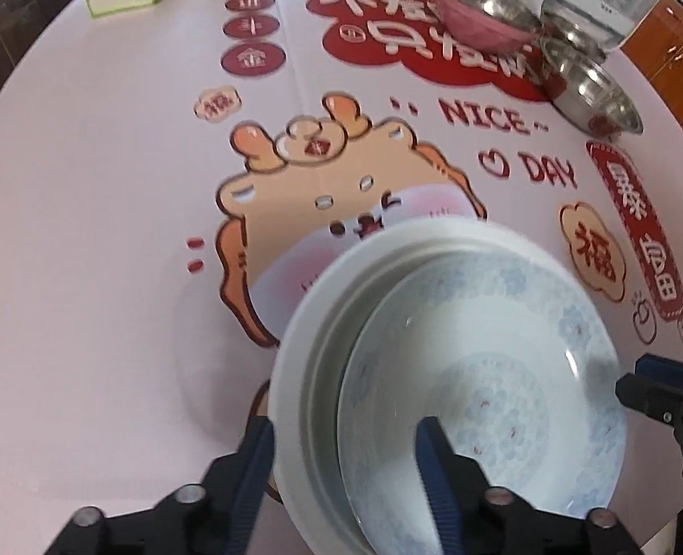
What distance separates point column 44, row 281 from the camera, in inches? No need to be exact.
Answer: About 7 in.
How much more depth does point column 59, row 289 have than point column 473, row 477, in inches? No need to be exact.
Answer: About 4 in.
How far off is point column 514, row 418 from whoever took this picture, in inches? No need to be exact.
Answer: About 7 in.
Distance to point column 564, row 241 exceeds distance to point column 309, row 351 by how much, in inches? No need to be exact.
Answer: About 3 in.
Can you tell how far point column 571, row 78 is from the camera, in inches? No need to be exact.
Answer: About 11 in.
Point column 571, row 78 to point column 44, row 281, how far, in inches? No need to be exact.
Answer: About 19 in.
